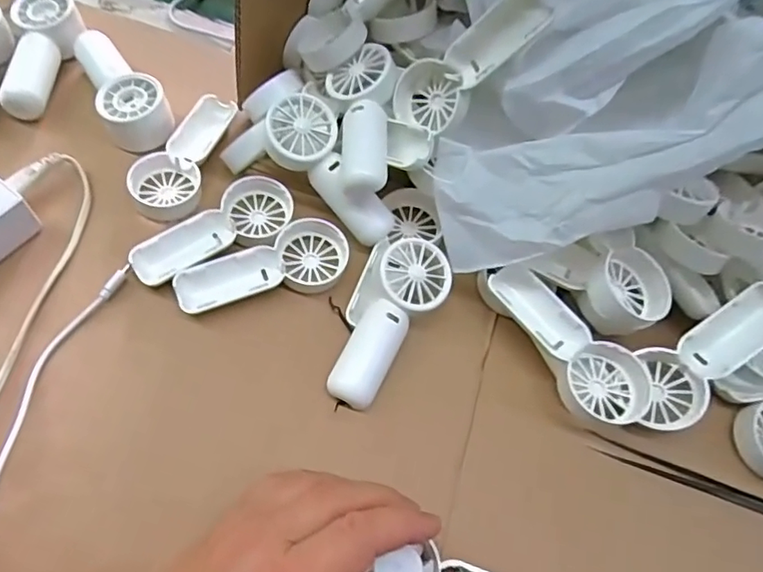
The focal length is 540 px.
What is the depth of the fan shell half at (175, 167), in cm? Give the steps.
Edges: (206, 94), (153, 220)
True span ≈ 9.9 cm
Apparent span = √((206 − 153)² + (220 − 94)²) = 137 px
Depth = focal length × true span ÷ apparent span = 540 × 9.9 ÷ 137 = 39.0 cm
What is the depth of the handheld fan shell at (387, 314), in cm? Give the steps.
Edges: (425, 239), (350, 407)
True span ≈ 11.3 cm
Apparent span = √((425 − 350)² + (407 − 239)²) = 184 px
Depth = focal length × true span ÷ apparent span = 540 × 11.3 ÷ 184 = 33.2 cm
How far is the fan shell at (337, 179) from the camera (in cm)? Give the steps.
Edges: (366, 99), (366, 246)
True span ≈ 9.6 cm
Apparent span = 246 − 99 = 147 px
Depth = focal length × true span ÷ apparent span = 540 × 9.6 ÷ 147 = 35.3 cm
